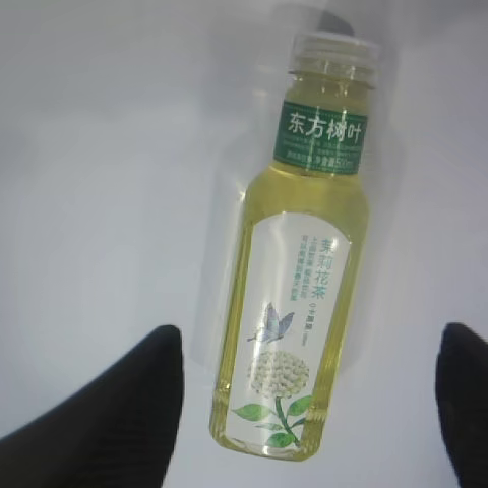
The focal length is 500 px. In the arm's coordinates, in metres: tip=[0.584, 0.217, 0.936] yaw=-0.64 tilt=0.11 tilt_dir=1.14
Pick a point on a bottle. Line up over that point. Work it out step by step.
Bottle: pixel (306, 207)
Where the gripper would land: (313, 241)
Offset right in the image ≈ -0.003 m
Offset up in the image ≈ 0.014 m
Image right, in the arm's axes = (cos(yaw), sin(yaw)) = (cos(-0.64), sin(-0.64)) = (0.802, -0.597)
Image up, in the arm's axes = (-sin(yaw), cos(yaw)) = (0.597, 0.802)
Move = offset right * image right + offset up * image up = -0.003 * (0.802, -0.597) + 0.014 * (0.597, 0.802) = (0.006, 0.013) m
Target = tip + move = (0.584, 0.217) + (0.006, 0.013) = (0.590, 0.230) m
Length of the move = sqrt(0.006^2 + 0.013^2) = 0.014 m
Lined up before the move (within 0.02 m)? 0.014 < 0.02, so yes
